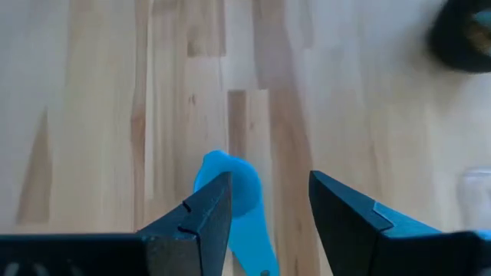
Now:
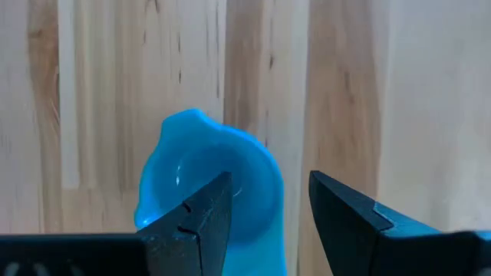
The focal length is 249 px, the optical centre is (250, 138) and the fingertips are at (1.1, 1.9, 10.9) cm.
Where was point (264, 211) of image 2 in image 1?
[254, 202]
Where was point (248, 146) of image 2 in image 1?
[244, 167]
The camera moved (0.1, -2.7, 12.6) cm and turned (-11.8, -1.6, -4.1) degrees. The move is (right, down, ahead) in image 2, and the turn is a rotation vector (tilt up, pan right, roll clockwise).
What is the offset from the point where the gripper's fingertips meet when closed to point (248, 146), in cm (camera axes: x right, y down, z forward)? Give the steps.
Same point in image 1: (244, 167)
Lens distortion: small
With the camera's turn undone = (244, 167) rotated by (11.8, 1.6, 4.1) degrees = (251, 115)
Shift in y = 115 − 146 = -31 px
Pixels from centre = 115 − 138 = -23 px
Depth = (focal length × move down − pixels from centre × move ahead) ÷ shift = (249 × (-2.7) − (-23) × 12.6) ÷ (-31) = (-672.3 − (-289.8)) ÷ (-31) = -382.5 ÷ (-31) = 12.3 cm
Right of the camera = (x − centre x) × depth ÷ focal length = (248 − 250) × 12.3 ÷ 249 = -0.1 cm
Down from the camera = (y − centre y) × depth ÷ focal length = (146 − 138) × 12.3 ÷ 249 = 0.4 cm
Offset = (right, down, depth) − fingertips = (-0.1, 0.4, 12.3) − (1.1, 1.9, 10.9) = (-1.2, -1.5, 1.4) cm
Would closing now pinch that exact spot? no
